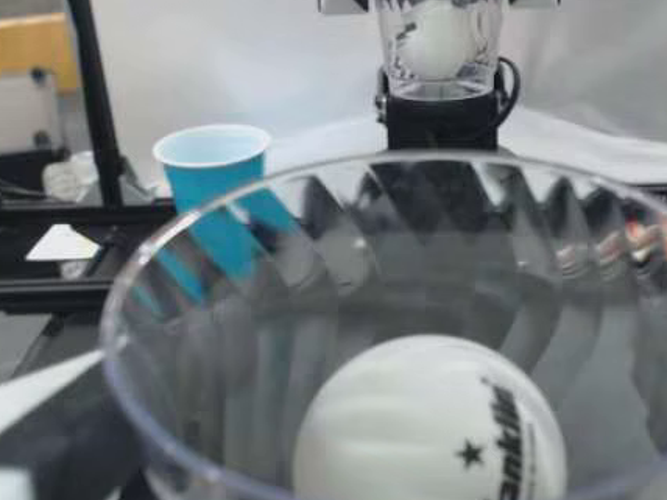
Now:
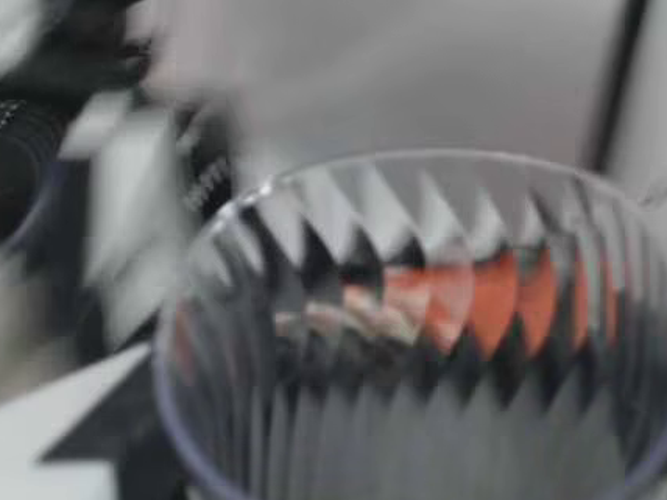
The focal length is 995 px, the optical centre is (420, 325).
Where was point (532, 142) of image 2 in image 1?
out of view
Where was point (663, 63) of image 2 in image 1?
out of view
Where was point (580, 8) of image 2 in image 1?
out of view
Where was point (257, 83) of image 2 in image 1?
[574, 53]
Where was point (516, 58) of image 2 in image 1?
out of view
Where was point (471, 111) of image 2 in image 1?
out of view
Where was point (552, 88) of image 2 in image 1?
out of view
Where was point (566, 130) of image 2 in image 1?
out of view
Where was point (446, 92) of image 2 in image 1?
out of view
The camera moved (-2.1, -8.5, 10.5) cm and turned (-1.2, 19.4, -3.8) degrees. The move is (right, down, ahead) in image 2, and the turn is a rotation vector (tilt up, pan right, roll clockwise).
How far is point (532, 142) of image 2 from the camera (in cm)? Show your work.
Match in image 1: out of view, so can't triangulate
Estimated depth ≈ 96.5 cm
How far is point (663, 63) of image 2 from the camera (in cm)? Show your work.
Match in image 1: out of view, so can't triangulate
Estimated depth ≈ 82.0 cm
